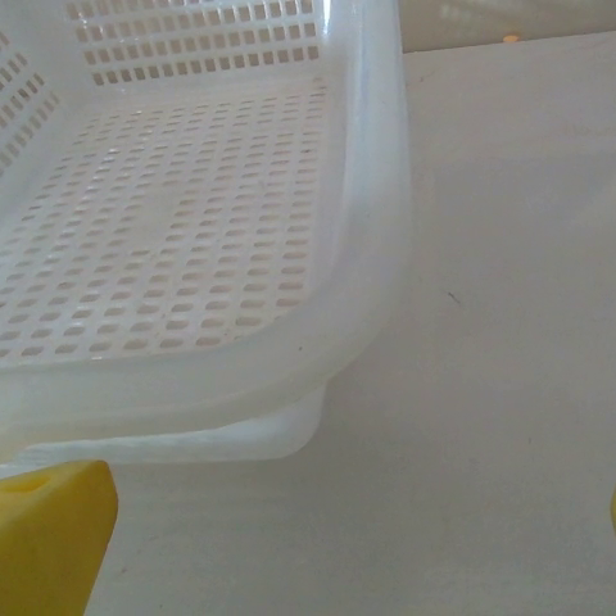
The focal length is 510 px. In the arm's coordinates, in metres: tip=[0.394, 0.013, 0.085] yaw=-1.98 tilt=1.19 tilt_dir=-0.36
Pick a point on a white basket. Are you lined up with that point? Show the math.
White basket: at (181, 212)
Where the gripper would land if lowered vertically: (389, 583)
Offset right in the image ≈ -0.103 m
Offset up in the image ≈ 0.175 m
Image right, in the arm's axes = (cos(yaw), sin(yaw)) = (cos(-1.98), sin(-1.98)) = (-0.398, -0.917)
Image up, in the arm's axes = (-sin(yaw), cos(yaw)) = (0.917, -0.398)
Move = offset right × image right + offset up × image up = -0.103 × (-0.398, -0.917) + 0.175 × (0.917, -0.398) = (0.201, 0.025) m
Goal = tip + move = (0.394, 0.013) + (0.201, 0.025) = (0.595, 0.038) m
Length of the move = √(0.201² + 0.025²) = 0.203 m
Lined up (within 0.02 m)? 0.203 ≥ 0.02, so no
